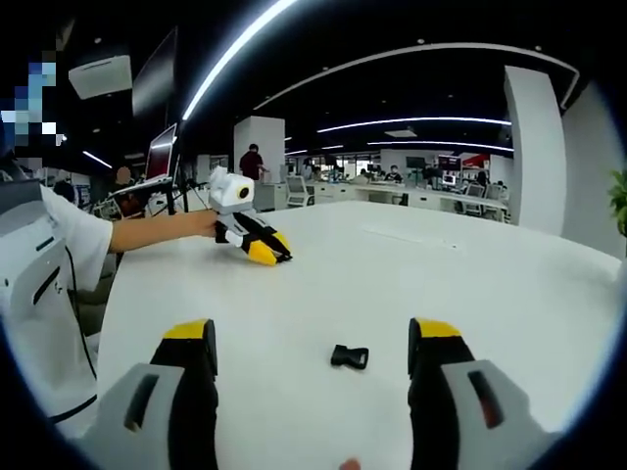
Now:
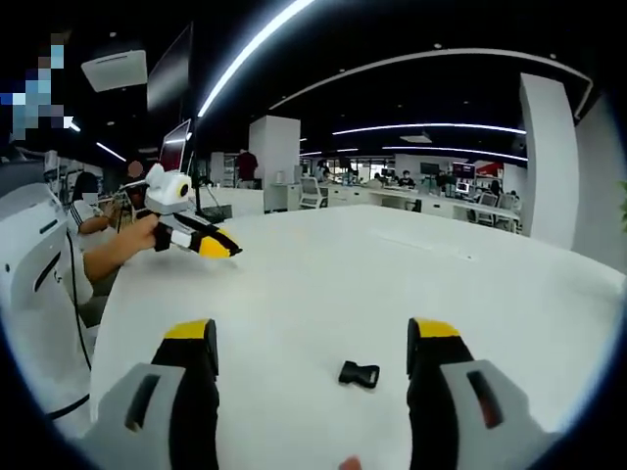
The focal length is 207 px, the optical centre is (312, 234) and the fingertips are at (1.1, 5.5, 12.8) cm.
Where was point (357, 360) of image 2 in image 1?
[347, 344]
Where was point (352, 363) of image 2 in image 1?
[342, 347]
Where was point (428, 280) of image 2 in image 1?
[416, 270]
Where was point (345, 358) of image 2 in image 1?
[336, 343]
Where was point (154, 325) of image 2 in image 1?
[155, 324]
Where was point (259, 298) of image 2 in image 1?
[254, 294]
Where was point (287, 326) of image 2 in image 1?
[281, 318]
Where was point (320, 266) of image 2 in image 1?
[310, 261]
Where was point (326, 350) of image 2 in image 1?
[318, 336]
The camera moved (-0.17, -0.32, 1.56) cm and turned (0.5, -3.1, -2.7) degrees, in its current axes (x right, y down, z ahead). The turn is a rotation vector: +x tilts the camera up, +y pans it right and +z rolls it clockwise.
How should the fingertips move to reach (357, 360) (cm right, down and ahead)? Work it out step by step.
In image 1: (347, 344)
Lens distortion: too large to triangulate
Depth ≈ 15.0 cm
Right of the camera ≈ 3.9 cm
Down from the camera ≈ 10.8 cm
Offset = (right, down, depth) - fingertips = (3.9, 10.8, 15.0) - (1.1, 5.5, 12.8) = (2.8, 5.3, 2.2) cm
Would the fingertips close on that exact spot? no
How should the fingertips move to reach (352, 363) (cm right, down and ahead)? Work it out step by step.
In image 1: (342, 347)
Lens distortion: too large to triangulate
Depth ≈ 13.8 cm
Right of the camera ≈ 3.1 cm
Down from the camera ≈ 10.2 cm
Offset = (right, down, depth) - fingertips = (3.1, 10.2, 13.8) - (1.1, 5.5, 12.8) = (2.0, 4.7, 1.0) cm
Would the fingertips close on that exact spot? no
